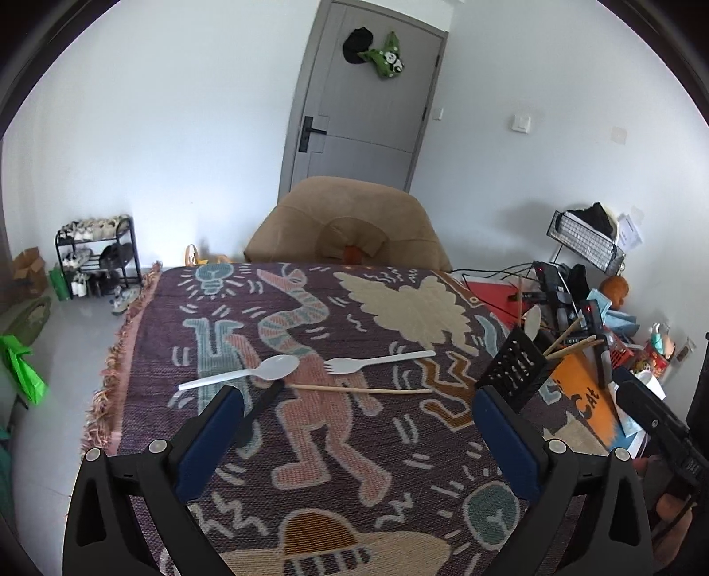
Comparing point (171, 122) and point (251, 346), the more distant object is point (171, 122).
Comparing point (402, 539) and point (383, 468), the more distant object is point (383, 468).
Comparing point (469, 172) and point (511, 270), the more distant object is point (469, 172).
